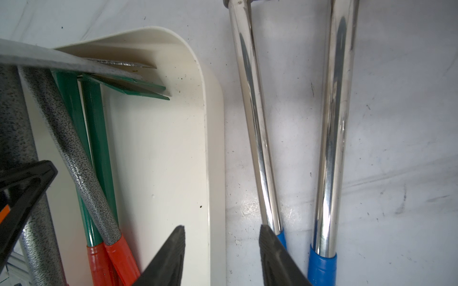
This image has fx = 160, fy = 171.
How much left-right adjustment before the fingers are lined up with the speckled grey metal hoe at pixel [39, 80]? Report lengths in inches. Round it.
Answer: Left: 7 inches
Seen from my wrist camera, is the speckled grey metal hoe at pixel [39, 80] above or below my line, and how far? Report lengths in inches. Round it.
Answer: Up: 3 inches
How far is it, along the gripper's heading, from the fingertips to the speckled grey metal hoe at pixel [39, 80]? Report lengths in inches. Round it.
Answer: 4 inches
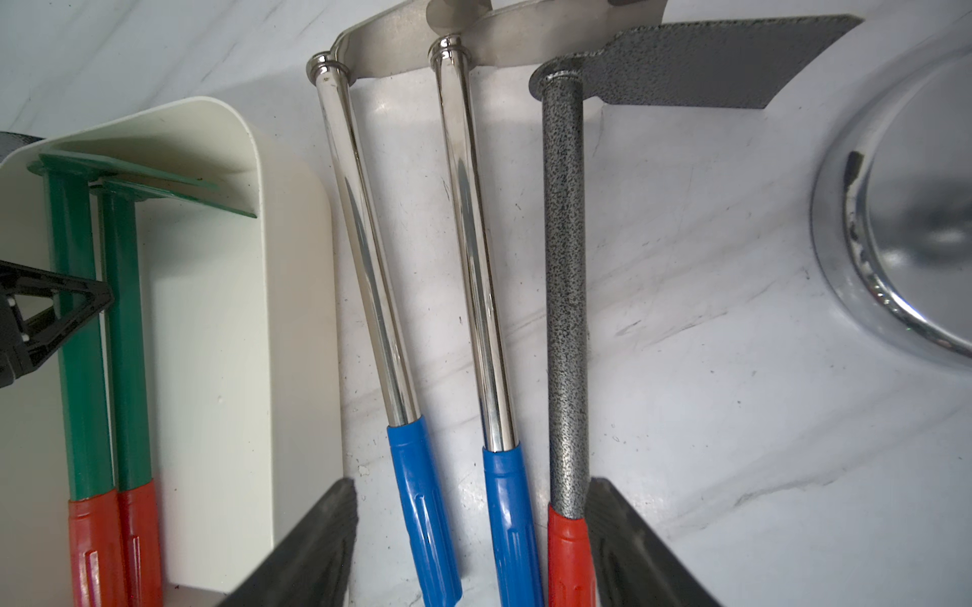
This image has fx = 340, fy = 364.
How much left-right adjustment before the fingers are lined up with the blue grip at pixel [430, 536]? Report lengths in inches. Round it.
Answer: Left: 1 inch
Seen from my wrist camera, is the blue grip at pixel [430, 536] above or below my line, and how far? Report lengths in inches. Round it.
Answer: Down: 5 inches
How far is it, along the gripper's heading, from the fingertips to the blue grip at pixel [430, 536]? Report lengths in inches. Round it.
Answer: 3 inches
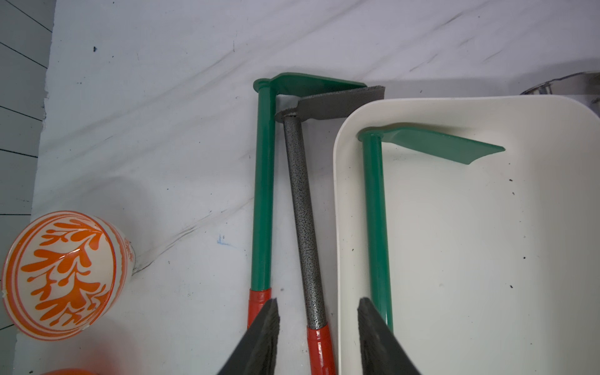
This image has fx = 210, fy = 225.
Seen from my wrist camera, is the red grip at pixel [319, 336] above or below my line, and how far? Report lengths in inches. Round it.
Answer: Down: 6 inches
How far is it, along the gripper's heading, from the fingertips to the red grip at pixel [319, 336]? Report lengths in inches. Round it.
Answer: 3 inches
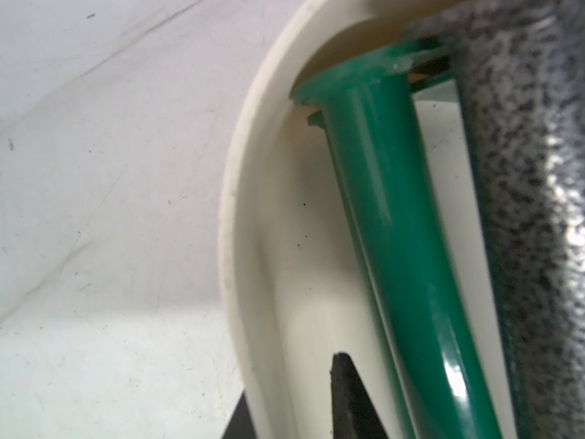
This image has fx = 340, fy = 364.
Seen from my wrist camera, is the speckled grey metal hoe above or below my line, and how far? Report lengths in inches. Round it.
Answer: Up: 3 inches
